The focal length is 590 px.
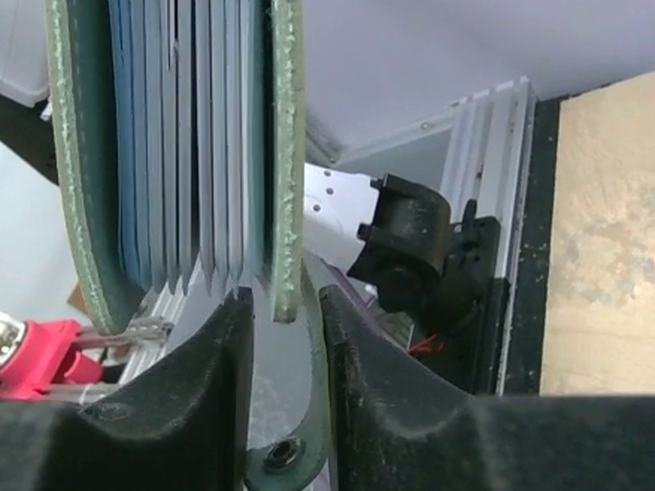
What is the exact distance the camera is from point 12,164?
2500mm

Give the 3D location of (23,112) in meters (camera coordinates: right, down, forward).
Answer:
(-0.210, -0.092, 0.388)

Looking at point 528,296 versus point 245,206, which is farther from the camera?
point 528,296

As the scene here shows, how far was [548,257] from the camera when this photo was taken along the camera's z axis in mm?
529

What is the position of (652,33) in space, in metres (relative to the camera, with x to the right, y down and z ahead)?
(0.313, -0.204, 0.575)

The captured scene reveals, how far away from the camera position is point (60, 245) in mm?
2641

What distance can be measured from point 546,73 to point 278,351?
0.43 meters

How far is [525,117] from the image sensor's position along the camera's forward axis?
65.0 centimetres

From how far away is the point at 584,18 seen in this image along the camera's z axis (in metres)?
0.59

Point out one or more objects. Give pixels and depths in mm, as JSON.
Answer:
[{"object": "credit cards", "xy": [181, 73], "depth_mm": 76}]

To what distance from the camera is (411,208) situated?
1.508ft

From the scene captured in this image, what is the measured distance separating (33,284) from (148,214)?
2.77 metres

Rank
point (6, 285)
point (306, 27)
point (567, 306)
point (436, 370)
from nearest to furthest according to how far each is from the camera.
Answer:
point (567, 306)
point (436, 370)
point (306, 27)
point (6, 285)

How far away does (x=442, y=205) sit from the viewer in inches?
18.77

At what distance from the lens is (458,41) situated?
0.65m

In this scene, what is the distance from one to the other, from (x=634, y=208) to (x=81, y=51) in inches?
20.20

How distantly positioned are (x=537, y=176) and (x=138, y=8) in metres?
0.57
